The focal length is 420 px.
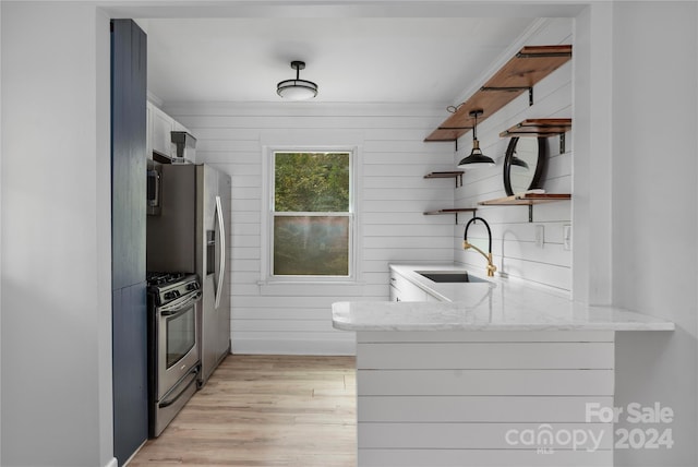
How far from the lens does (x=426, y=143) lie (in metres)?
4.27

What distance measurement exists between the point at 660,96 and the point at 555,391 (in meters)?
1.11

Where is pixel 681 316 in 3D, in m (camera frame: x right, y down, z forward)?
(1.11, 0.28, 1.41)

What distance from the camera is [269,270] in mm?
4348

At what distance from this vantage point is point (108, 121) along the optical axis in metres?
1.97

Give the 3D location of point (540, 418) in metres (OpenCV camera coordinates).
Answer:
(0.69, 0.67, 1.53)

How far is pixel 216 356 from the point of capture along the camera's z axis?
3764 mm

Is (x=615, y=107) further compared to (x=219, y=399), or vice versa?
(x=219, y=399)

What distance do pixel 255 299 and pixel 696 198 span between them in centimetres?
370

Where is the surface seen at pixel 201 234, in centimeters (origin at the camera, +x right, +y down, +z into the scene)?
(-115, 0, 330)

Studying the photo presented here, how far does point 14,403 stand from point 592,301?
8.34ft

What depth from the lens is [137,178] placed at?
2.35 meters

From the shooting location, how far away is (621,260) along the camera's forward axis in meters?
1.70

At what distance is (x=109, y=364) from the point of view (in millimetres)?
1981

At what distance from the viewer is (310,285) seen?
170 inches

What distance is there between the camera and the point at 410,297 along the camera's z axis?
317 cm

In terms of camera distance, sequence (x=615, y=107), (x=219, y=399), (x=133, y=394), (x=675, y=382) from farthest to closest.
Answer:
1. (x=219, y=399)
2. (x=133, y=394)
3. (x=615, y=107)
4. (x=675, y=382)

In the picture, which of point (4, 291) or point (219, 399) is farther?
point (219, 399)

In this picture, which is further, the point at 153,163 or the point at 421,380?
the point at 153,163

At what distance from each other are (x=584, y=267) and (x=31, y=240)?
7.87ft

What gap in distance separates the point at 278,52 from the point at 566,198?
7.10ft

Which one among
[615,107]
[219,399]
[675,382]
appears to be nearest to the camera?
[675,382]

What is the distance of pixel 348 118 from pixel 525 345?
320 centimetres
